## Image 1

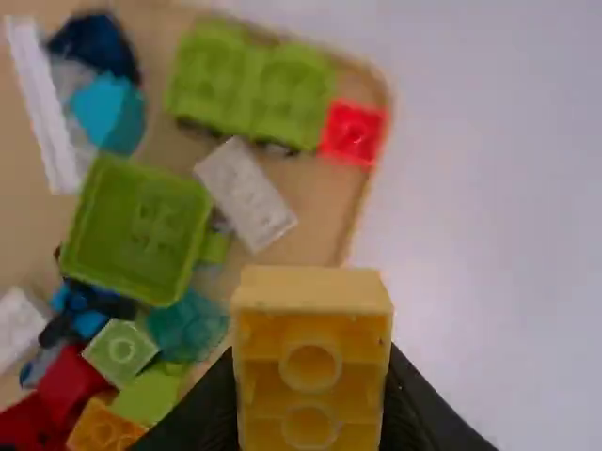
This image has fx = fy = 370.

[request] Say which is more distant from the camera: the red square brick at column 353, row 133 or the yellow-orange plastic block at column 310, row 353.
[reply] the red square brick
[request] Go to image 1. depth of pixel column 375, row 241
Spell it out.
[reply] nine inches
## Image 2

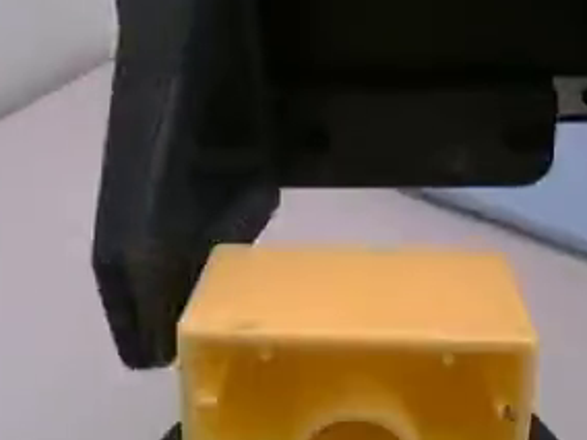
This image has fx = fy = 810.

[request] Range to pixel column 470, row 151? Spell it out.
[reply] six inches
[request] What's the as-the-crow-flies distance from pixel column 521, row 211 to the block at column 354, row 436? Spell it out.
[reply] twenty inches
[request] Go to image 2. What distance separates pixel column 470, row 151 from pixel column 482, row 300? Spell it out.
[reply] three inches
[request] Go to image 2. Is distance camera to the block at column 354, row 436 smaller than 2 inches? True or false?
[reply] false
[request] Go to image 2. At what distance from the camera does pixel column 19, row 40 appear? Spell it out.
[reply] twenty-four inches
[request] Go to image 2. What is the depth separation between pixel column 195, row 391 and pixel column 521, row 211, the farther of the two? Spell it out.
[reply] nineteen inches
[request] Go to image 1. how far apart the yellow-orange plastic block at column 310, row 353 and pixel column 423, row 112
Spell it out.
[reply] eight inches
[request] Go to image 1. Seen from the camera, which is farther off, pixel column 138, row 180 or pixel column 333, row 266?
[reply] pixel column 333, row 266
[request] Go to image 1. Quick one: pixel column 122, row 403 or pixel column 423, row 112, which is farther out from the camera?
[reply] pixel column 423, row 112
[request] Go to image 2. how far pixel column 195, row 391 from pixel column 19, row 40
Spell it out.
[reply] twenty-three inches
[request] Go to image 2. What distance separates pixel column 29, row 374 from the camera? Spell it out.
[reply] sixteen inches
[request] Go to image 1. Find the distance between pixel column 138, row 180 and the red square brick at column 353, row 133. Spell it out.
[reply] five inches
